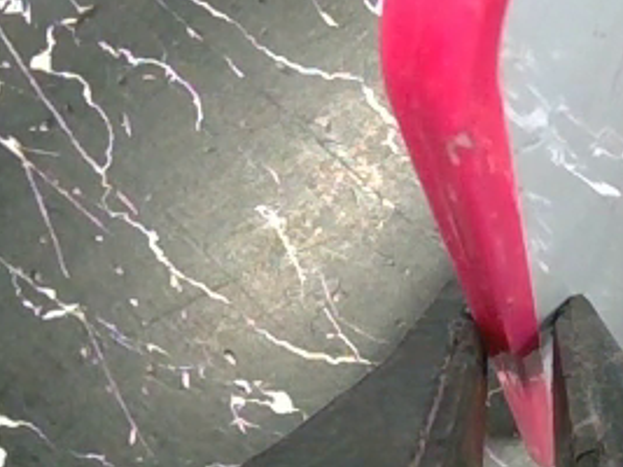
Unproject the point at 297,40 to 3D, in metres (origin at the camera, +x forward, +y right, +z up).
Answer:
(0.329, -0.003, 0.062)

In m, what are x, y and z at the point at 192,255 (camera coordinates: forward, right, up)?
(0.320, -0.034, -0.006)

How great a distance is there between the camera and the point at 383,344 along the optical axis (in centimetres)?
31.7

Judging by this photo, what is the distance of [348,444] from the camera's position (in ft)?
0.296

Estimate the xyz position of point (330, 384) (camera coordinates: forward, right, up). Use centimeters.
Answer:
(31.5, 0.7, -4.6)

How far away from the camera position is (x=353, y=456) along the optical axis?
0.088 metres

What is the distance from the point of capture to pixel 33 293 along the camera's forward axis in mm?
319

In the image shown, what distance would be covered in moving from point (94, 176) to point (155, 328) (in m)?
0.049

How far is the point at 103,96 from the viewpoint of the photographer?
1.070ft

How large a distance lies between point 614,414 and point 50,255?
0.250m

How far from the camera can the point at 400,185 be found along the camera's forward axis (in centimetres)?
32.3

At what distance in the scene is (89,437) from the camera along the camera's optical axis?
1.027 ft

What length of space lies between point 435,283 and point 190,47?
10.6cm

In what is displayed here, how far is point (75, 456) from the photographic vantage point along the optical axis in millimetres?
313

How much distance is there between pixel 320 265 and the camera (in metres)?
0.319
